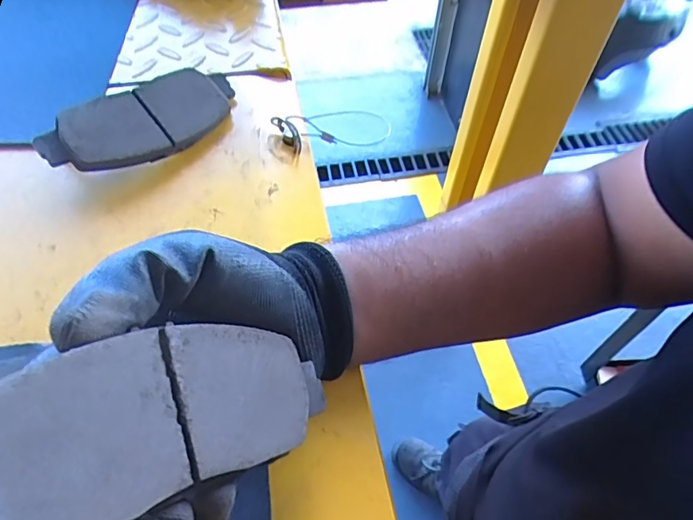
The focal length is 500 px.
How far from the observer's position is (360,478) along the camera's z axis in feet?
0.823

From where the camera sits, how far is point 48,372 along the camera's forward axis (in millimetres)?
146

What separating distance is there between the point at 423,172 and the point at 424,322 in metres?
1.979

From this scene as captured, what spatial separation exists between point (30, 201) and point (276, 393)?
0.253 metres

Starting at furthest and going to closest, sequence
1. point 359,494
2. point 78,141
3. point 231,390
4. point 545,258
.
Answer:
point 78,141, point 545,258, point 359,494, point 231,390

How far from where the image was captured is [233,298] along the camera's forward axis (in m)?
0.201

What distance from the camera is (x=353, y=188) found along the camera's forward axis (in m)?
2.190

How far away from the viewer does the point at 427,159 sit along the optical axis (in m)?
2.228

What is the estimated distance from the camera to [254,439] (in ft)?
0.616

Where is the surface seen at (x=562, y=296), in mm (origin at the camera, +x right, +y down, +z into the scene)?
(134, 22, 312)

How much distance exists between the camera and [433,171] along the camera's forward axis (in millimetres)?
2155

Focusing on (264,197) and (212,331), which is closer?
(212,331)

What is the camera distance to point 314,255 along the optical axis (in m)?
0.256

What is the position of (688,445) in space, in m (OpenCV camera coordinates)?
(0.159, 0.086, 0.234)

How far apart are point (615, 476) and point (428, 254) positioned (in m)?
0.161

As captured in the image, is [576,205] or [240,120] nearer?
[576,205]

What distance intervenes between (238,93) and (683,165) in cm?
32.1

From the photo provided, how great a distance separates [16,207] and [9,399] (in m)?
0.255

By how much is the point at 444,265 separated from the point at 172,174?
0.676 ft

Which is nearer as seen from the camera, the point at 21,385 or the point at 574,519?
the point at 21,385

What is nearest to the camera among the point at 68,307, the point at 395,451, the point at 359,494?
the point at 68,307

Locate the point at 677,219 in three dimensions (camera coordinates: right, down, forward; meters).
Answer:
(0.171, -0.021, 0.261)

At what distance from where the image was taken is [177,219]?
33.0cm
